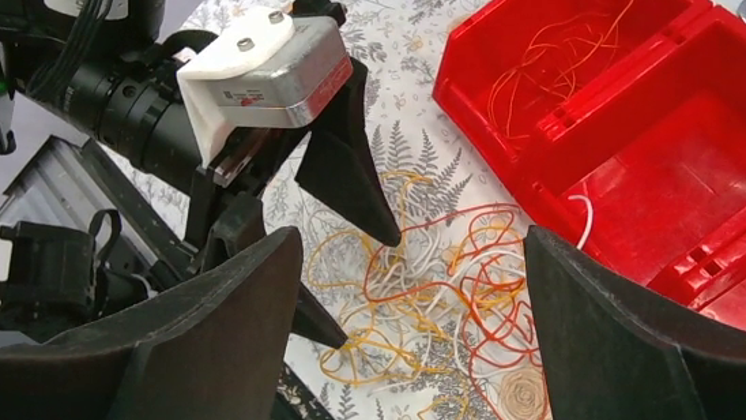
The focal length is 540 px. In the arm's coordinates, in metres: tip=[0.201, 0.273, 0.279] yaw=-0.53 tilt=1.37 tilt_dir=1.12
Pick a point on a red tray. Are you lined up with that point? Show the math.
Red tray: pixel (705, 145)
Going straight down, the gripper lands at: (561, 365)
Offset right in the image ≈ 0.121 m
Offset up in the image ≈ 0.144 m
Image right, in the arm's axes = (cos(yaw), sin(yaw)) = (cos(-0.53), sin(-0.53)) = (0.863, -0.506)
Image up, in the arm's axes = (-sin(yaw), cos(yaw)) = (0.506, 0.863)
Move = offset right × image right + offset up × image up = 0.121 × (0.863, -0.506) + 0.144 × (0.506, 0.863) = (0.177, 0.063) m
Goal = tip + move = (0.201, 0.273) + (0.177, 0.063) = (0.378, 0.336) m
Length of the move = √(0.177² + 0.063²) = 0.188 m
Lined up (within 0.02 m)? 0.188 ≥ 0.02, so no
